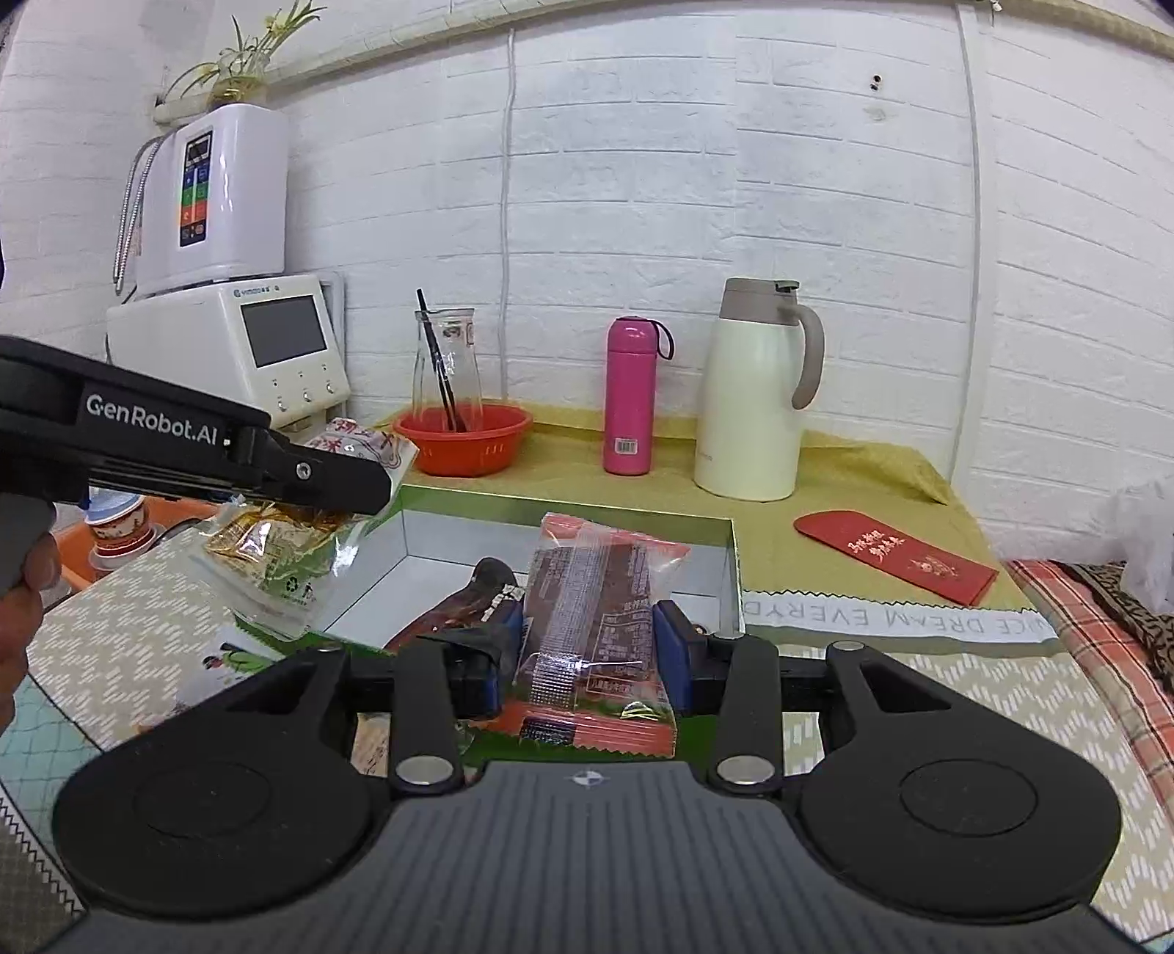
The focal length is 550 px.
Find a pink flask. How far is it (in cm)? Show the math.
Location: (633, 339)
Opposite edges: (635, 475), (642, 318)
Apparent span = √((642 - 635)² + (475 - 318)²) = 157 px
Physical span ≈ 19.8 cm
Depth = focal length × physical span / apparent span = 550 × 19.8 / 157 = 69.4 cm
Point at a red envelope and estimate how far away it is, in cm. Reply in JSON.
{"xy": [870, 541], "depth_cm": 51.1}
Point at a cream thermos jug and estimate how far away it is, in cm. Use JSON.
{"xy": [764, 365], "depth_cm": 58.7}
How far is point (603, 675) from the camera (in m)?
0.129
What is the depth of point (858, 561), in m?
0.475
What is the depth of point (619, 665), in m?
0.131
